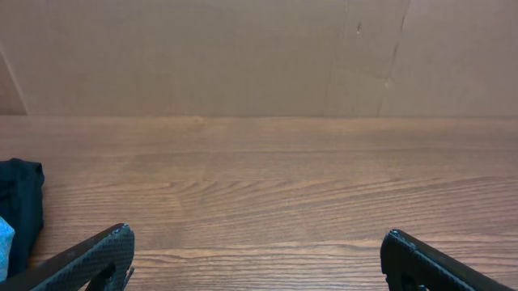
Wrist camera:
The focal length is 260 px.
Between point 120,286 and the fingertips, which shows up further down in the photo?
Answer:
point 120,286
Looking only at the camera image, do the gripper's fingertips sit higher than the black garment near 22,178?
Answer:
no
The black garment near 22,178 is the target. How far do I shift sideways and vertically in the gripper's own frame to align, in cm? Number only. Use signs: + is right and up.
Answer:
-27.1, -9.1
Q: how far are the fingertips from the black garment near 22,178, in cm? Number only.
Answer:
33.7
